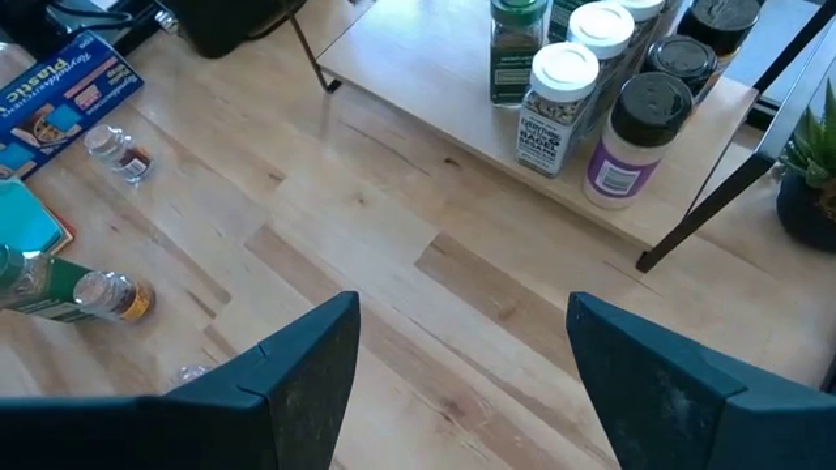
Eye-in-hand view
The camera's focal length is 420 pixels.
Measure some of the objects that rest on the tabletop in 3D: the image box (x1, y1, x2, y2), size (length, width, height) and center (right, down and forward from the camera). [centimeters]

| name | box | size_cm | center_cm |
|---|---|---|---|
| small clear spice jar | [73, 272, 155, 322] | [4.1, 3.3, 6.0] | [-28.4, 6.0, 40.4] |

